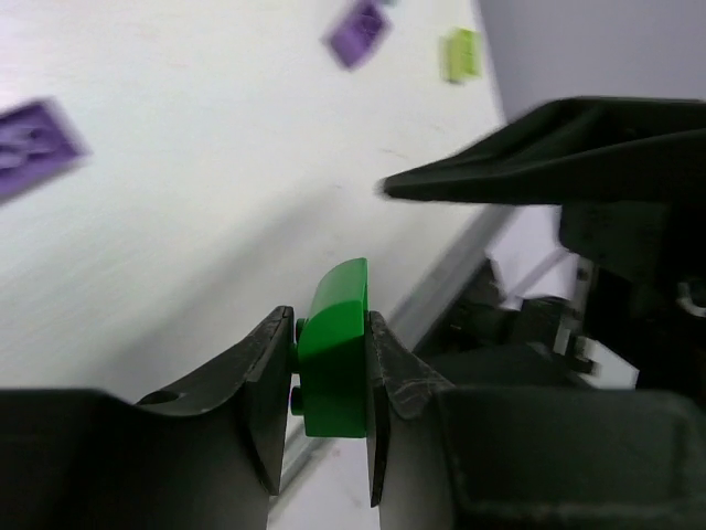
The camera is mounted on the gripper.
Distance of the surface at <288, 139> from the lens, in meters? 0.335 m
Of the two, the surface at <292, 123> and the surface at <204, 458>, which is closest to the camera? the surface at <204, 458>
I'd like the distance from the camera to the surface at <429, 103>. Use meters. 0.457 m
the camera and the surface at <622, 180> less than 0.3 m apart? (Y/N) Y
Give an estimate of the distance between the surface at <292, 123> and the surface at <622, 180>. Use meters. 0.263 m
What's farther from the viewpoint: the surface at <577, 304> or the surface at <214, 495>? the surface at <577, 304>
